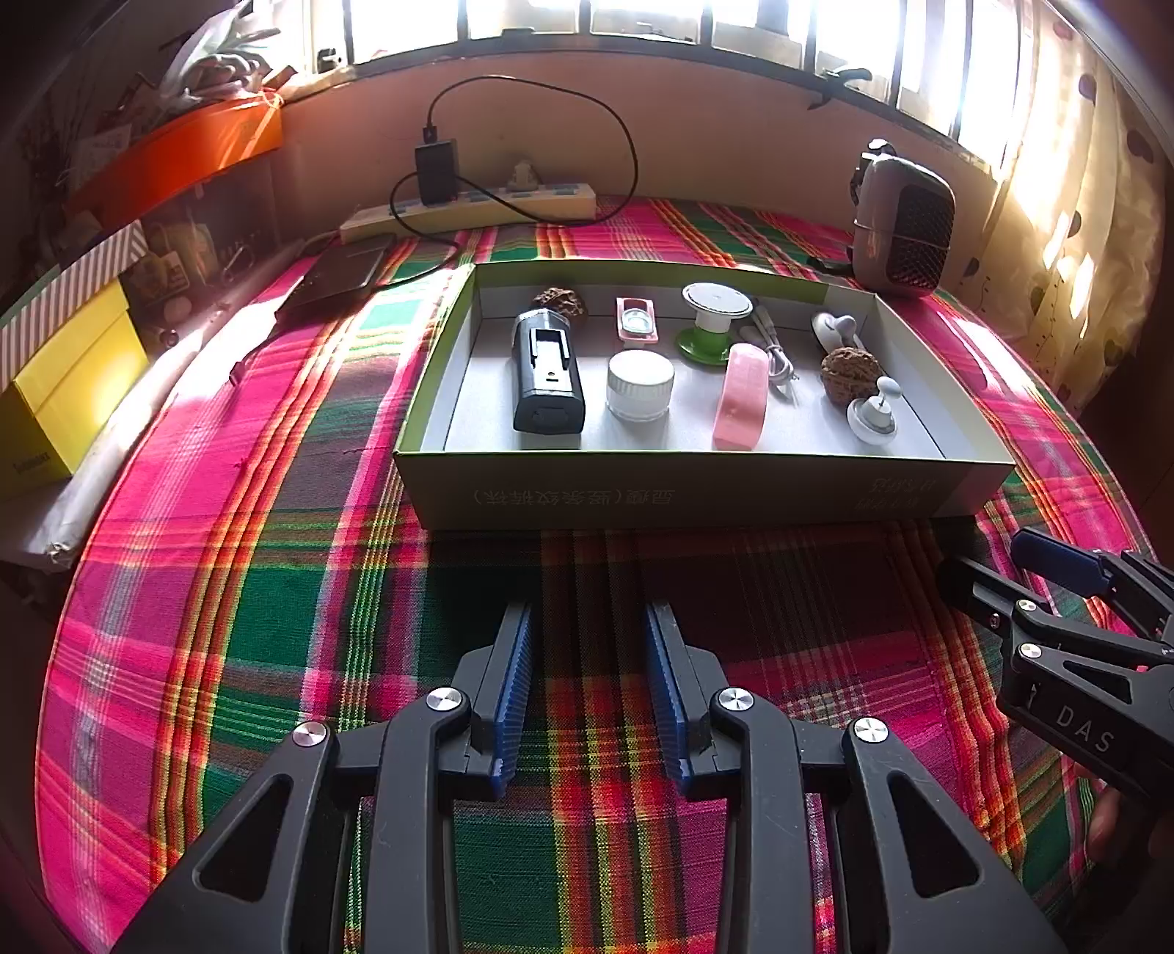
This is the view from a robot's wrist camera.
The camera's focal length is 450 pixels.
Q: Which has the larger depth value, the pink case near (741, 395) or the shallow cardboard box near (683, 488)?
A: pink case
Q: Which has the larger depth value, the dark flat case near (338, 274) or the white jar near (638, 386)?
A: dark flat case
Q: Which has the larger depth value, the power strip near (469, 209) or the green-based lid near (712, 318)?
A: power strip
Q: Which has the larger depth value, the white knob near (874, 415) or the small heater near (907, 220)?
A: small heater
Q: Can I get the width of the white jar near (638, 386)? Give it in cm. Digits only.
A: 2.6
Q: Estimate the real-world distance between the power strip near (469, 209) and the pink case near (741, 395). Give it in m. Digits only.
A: 0.349
